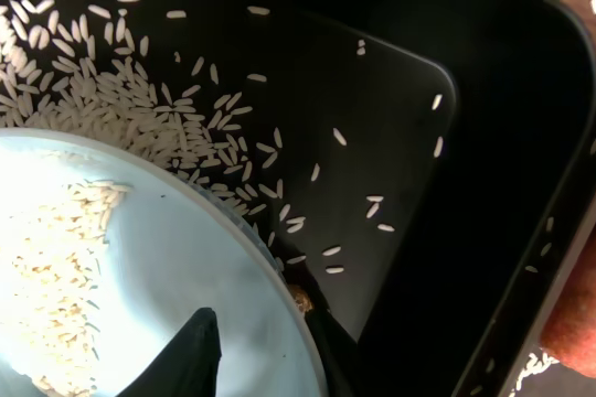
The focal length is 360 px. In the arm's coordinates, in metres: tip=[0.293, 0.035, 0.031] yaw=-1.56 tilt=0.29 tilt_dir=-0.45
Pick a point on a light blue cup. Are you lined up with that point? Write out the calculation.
Light blue cup: at (189, 263)
Going straight down, the gripper lands at: (252, 300)
Error right in the image ≈ -0.019 m
Error up in the image ≈ 0.010 m
Image right, in the arm's axes = (cos(yaw), sin(yaw)) = (cos(-1.56), sin(-1.56)) = (0.011, -1.000)
Image up, in the arm's axes = (-sin(yaw), cos(yaw)) = (1.000, 0.011)
Move = error right × image right + error up × image up = -0.019 × (0.011, -1.000) + 0.010 × (1.000, 0.011) = (0.010, 0.019) m
New position = tip + move = (0.293, 0.035) + (0.010, 0.019) = (0.303, 0.054) m
Length of the move = √(0.010² + 0.019²) = 0.021 m
Lined up (within 0.02 m)? 0.021 ≥ 0.02, so no
